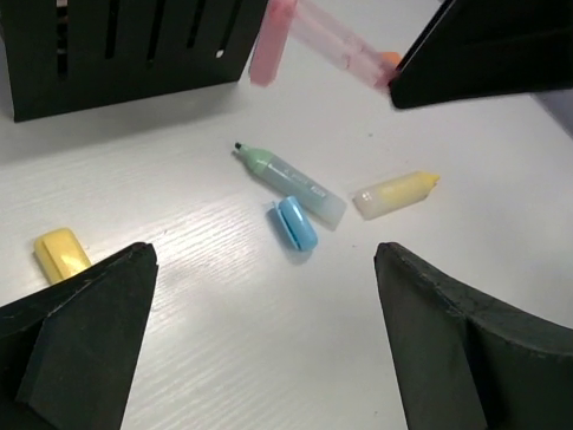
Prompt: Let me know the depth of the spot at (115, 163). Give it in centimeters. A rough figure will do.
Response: 33cm

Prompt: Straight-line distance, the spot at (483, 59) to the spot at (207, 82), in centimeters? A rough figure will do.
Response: 25cm

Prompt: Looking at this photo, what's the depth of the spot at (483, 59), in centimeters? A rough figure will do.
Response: 20cm

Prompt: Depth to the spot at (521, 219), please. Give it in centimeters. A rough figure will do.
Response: 47cm

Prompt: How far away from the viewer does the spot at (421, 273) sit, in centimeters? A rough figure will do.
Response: 11cm

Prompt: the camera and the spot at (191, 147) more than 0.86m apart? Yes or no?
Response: no

